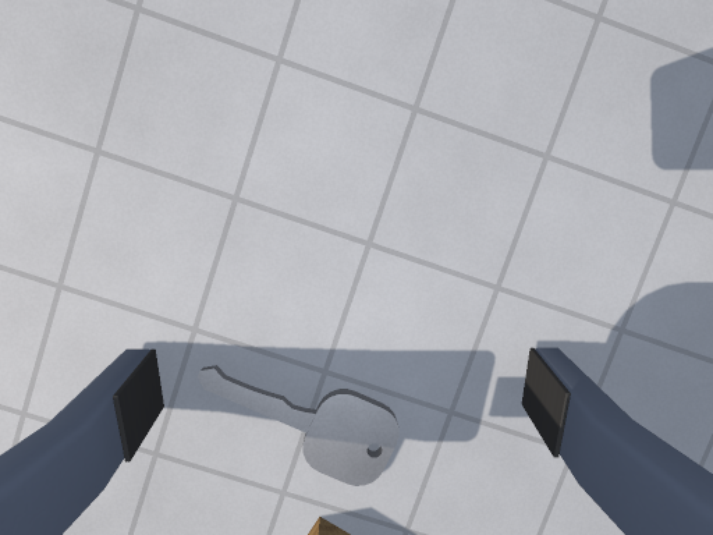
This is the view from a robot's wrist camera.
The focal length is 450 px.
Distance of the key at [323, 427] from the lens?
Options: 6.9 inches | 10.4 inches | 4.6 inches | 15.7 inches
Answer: 4.6 inches
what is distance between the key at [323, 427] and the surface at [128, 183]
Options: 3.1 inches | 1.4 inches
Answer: 3.1 inches
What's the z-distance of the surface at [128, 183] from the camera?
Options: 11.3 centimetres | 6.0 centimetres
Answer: 11.3 centimetres
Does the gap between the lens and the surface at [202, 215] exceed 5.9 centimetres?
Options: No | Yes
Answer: Yes
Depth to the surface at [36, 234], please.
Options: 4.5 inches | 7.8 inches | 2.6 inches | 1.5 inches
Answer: 4.5 inches
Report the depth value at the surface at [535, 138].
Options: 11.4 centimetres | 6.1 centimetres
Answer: 11.4 centimetres
